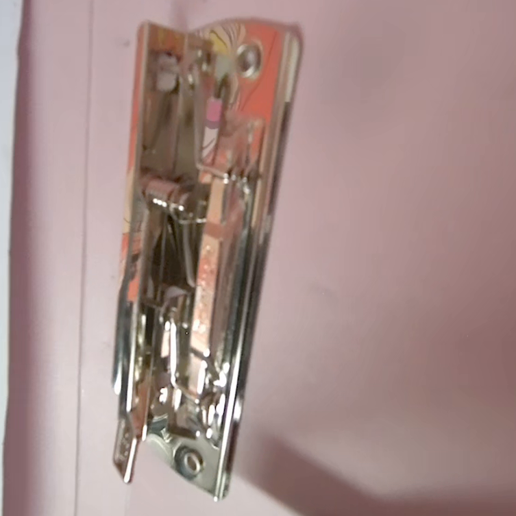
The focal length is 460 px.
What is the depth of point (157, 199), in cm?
10.1
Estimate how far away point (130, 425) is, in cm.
12.3
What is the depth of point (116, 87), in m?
0.10
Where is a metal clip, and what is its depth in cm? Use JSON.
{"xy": [205, 251], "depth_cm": 10.1}
